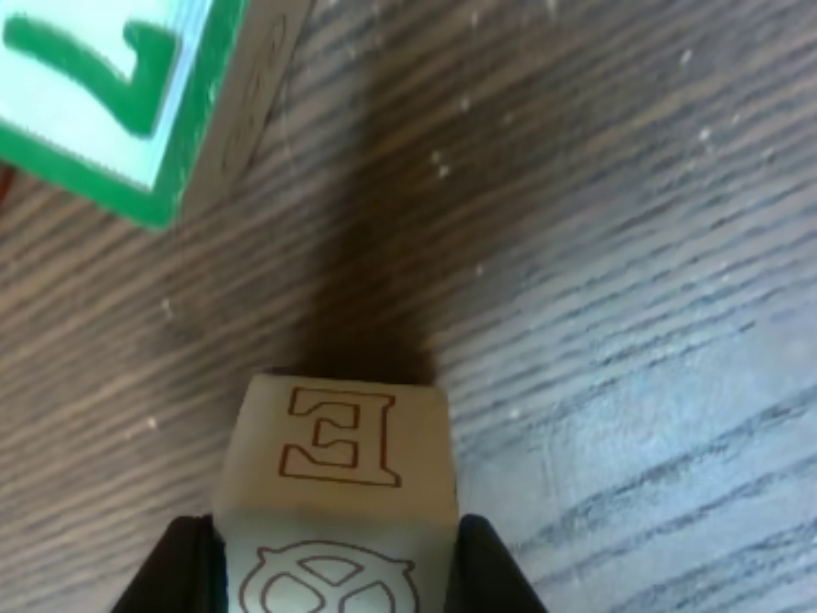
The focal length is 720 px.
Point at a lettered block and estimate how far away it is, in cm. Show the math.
Pixel: (334, 495)
Edge pixels: (213, 507), (453, 535)
Span in the image = sqrt((453 - 213)^2 + (535 - 507)^2) = 242 px
Actual span: about 3.0 cm
Distance from the camera = focal length * actual span / span in the image = 720 * 3.0 / 242 = 8.9 cm
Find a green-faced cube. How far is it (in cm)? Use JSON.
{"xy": [128, 18], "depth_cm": 7.2}
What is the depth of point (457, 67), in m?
0.095
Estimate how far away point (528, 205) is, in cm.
10.1
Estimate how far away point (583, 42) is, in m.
0.091
